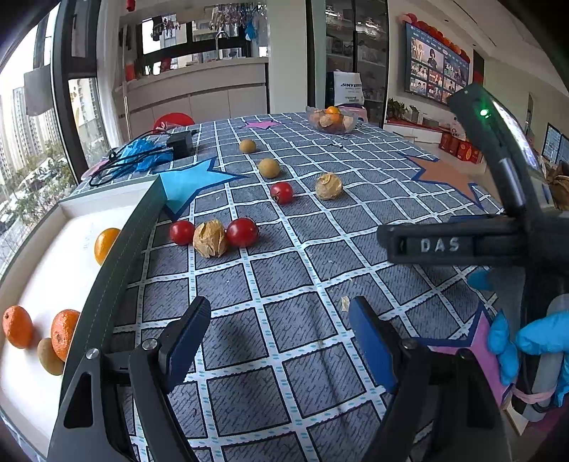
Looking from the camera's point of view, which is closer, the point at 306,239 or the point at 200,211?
the point at 306,239

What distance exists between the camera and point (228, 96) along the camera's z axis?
1.289 metres

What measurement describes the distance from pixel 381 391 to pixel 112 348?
0.550ft

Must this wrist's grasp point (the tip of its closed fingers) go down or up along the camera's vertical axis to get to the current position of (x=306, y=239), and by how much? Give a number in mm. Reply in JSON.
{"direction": "up", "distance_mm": 37}

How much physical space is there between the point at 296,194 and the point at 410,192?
150 millimetres

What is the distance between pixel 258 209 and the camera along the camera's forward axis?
0.695 feet

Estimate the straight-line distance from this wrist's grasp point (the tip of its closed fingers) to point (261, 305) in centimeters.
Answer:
1.2

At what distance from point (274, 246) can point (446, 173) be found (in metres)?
0.349

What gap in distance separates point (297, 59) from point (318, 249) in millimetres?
1624

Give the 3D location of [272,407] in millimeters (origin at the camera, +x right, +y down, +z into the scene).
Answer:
(-3, 81, 86)

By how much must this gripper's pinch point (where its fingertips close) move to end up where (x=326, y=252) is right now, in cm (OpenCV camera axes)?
(3.6, -2.7, 3.3)

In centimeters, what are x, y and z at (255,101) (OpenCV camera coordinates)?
(-17.7, -105.6, 137.9)

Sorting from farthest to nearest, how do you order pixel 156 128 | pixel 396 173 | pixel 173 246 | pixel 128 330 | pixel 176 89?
pixel 176 89
pixel 156 128
pixel 396 173
pixel 173 246
pixel 128 330

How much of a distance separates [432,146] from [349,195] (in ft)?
10.693

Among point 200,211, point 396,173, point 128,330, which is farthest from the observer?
point 396,173

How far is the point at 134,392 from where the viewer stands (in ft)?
0.143

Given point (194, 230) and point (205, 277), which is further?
point (194, 230)

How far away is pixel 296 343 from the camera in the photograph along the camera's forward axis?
113mm

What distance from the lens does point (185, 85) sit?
112.3cm

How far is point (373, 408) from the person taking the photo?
0.262 feet

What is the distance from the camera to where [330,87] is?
142.4cm

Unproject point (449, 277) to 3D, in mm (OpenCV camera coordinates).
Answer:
(141, 29, 140)

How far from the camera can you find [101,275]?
109 millimetres

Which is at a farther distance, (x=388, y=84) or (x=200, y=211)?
(x=388, y=84)

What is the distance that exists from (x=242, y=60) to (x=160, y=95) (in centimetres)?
62.8

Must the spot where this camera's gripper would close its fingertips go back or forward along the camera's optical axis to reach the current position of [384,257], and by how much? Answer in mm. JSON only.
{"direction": "forward", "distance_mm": 30}

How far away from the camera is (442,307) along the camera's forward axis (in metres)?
0.120
